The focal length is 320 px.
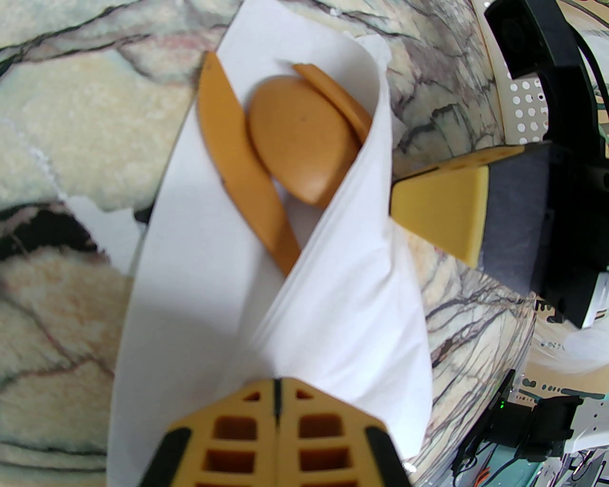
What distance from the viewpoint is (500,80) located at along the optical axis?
0.755ft

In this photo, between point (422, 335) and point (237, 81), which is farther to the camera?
point (422, 335)

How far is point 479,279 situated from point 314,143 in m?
0.19

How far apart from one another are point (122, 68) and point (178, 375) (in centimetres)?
8.3

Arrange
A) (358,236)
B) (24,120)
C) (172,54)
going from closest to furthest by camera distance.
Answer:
(24,120) < (172,54) < (358,236)

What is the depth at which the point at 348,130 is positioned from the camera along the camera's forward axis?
0.09 m

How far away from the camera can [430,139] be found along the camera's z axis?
0.14 meters

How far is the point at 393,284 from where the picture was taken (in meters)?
0.11

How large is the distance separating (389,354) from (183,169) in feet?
0.34

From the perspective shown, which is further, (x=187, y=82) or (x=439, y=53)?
(x=439, y=53)

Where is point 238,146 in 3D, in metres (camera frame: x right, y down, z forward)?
(-0.010, -0.023, 0.081)

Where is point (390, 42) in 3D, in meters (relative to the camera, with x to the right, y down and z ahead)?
(0.056, -0.095, 0.127)

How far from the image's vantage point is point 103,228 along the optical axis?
0.218 ft

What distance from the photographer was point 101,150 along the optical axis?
0.07 metres

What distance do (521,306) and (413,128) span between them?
1.184 feet

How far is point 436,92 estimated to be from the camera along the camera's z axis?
0.15 meters

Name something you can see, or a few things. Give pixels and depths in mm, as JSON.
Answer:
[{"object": "thin white paper napkin", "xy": [341, 305], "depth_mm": 98}]

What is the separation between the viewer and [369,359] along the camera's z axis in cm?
11.0
